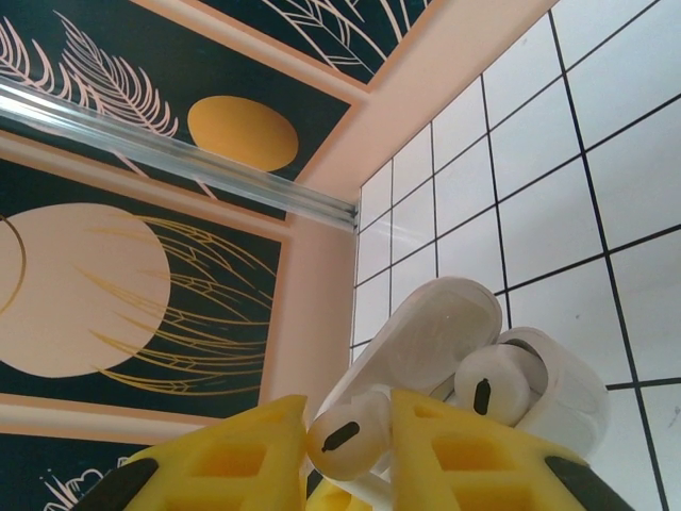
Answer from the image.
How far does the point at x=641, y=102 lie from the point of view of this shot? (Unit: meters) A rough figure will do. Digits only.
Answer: 0.33
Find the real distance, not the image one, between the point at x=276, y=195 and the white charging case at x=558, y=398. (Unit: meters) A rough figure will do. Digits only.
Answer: 0.72
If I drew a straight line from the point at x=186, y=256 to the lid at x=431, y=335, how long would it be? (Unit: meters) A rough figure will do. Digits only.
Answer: 0.63
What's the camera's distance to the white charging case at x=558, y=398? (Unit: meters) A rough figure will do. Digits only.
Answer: 0.10
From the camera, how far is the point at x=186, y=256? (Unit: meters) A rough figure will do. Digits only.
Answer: 0.67
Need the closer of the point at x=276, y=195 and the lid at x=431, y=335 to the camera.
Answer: lid at x=431, y=335
